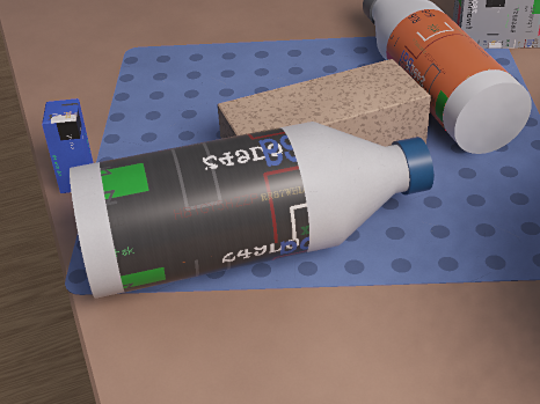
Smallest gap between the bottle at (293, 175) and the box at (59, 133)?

40 mm

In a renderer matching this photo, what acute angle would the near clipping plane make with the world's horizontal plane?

49°

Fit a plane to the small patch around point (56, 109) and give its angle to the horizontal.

0°

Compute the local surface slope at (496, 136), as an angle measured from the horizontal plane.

90°

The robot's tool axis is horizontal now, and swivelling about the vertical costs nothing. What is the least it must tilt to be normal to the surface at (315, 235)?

6°

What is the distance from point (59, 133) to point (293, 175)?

149 mm

